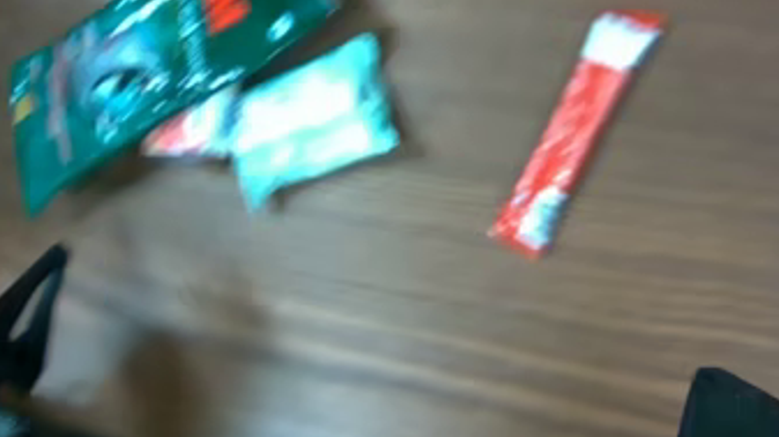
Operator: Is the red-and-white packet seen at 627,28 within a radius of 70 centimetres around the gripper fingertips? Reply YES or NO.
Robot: YES.
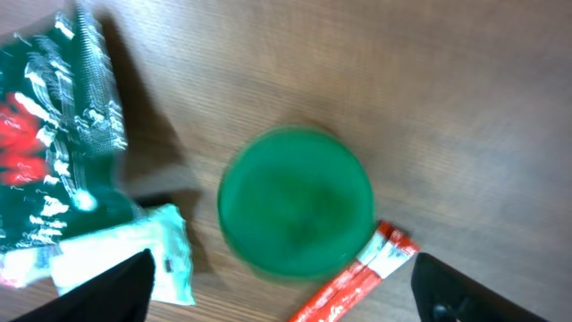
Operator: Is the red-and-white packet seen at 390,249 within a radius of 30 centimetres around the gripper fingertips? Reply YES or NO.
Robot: YES.
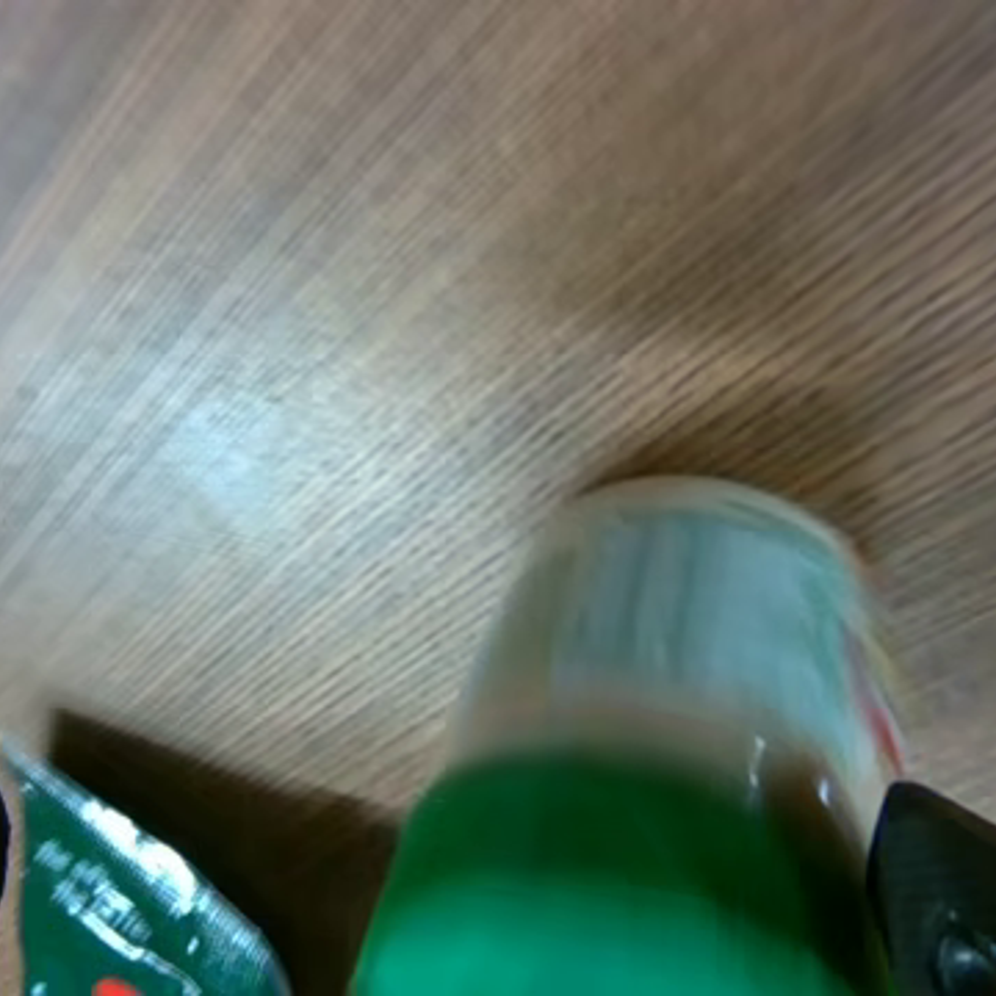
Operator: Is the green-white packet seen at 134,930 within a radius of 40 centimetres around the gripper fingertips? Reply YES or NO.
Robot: YES.
